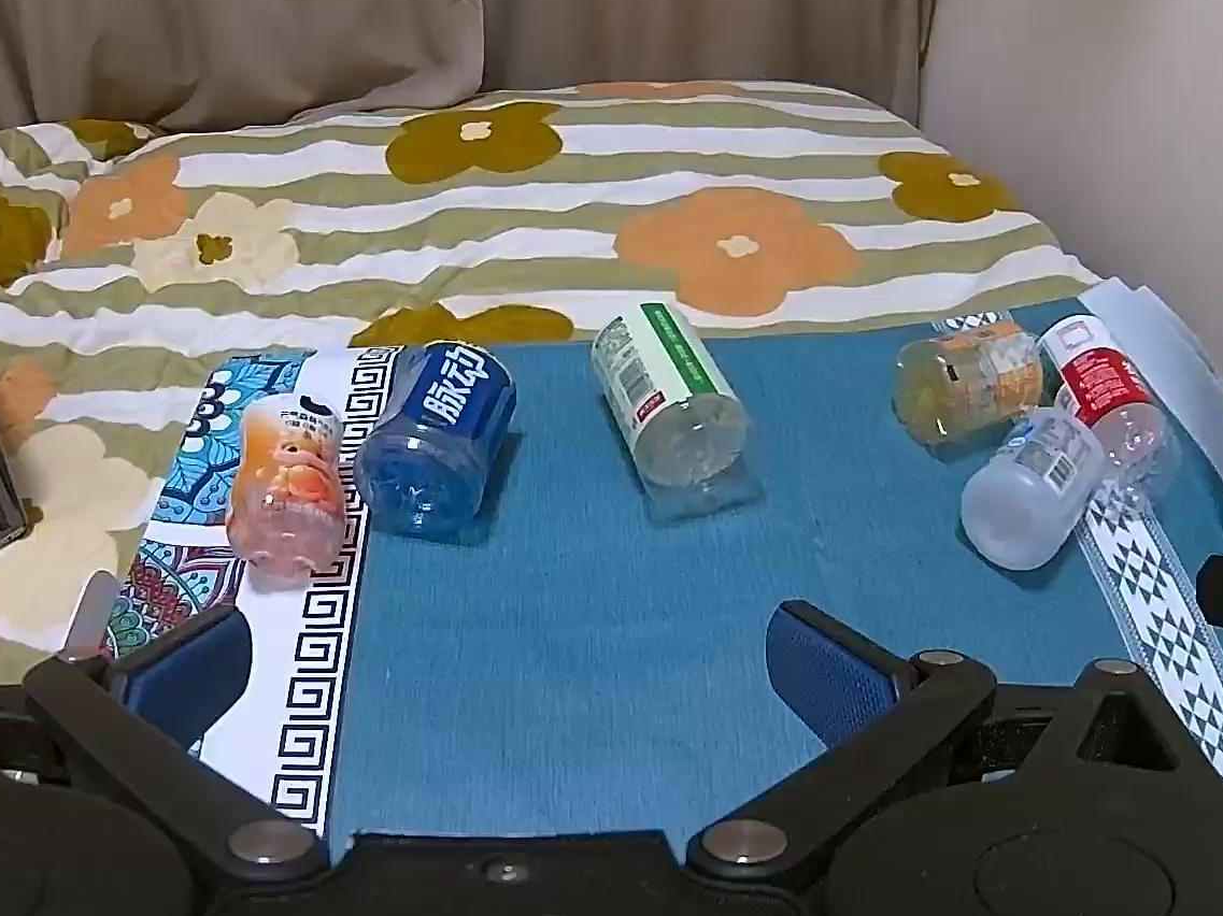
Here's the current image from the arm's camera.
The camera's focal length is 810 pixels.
<question>If the picture were mirrored vertically, on which side of the pale grey bottle at pixel (1032, 485) would the green-and-white labelled bottle at pixel (664, 397) show up, left or right?
(a) left
(b) right</question>
<answer>a</answer>
<question>To decrease the gap between the red-labelled bottle at pixel (1107, 388) and the green-and-white labelled bottle at pixel (664, 397) by moving only the red-labelled bottle at pixel (1107, 388), do I sweep it left or right in the image?
(a) left
(b) right</question>
<answer>a</answer>
<question>Suppose the image were accidentally flipped horizontally. Would the orange-pink bottle at pixel (288, 490) then show up to the right or left of the amber bottle at pixel (967, 376)?
(a) left
(b) right</question>
<answer>b</answer>
<question>Which side of the red-labelled bottle at pixel (1107, 388) do I nudge, left or right, so it ends up closer to the middle of the image?
(a) left
(b) right</question>
<answer>b</answer>
<question>When shrinking the frame from the right edge only, which survives the crop longest, the orange-pink bottle at pixel (288, 490) or the amber bottle at pixel (967, 376)?
(a) the orange-pink bottle
(b) the amber bottle</question>
<answer>a</answer>
<question>Where should a robot be, right or left of the pale grey bottle at pixel (1032, 485), to push it away from the side edge of the picture it's nearest?
(a) left
(b) right</question>
<answer>b</answer>
